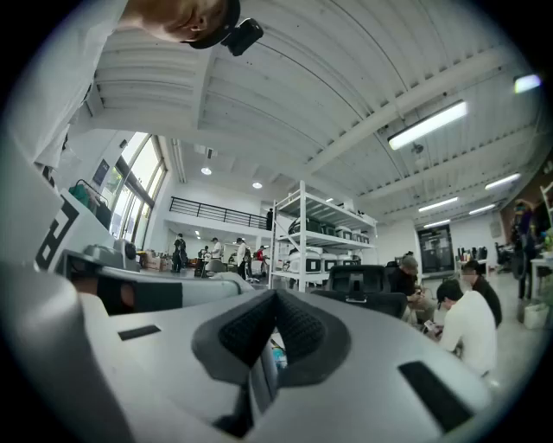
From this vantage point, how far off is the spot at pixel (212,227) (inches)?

248.4 inches

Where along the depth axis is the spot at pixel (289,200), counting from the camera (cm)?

160.2 centimetres

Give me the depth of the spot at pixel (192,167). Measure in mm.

5667 millimetres

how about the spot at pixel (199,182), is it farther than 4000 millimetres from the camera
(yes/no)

yes

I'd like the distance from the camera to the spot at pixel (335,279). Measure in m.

0.663 metres

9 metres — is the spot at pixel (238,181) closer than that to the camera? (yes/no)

yes

